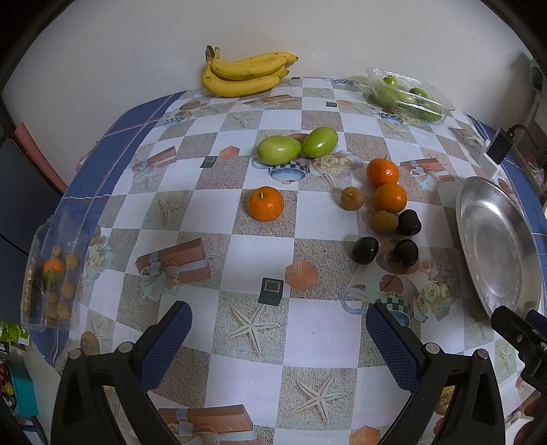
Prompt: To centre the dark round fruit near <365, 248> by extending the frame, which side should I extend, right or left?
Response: Right

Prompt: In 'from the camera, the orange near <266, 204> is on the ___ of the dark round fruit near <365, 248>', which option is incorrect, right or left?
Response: Right

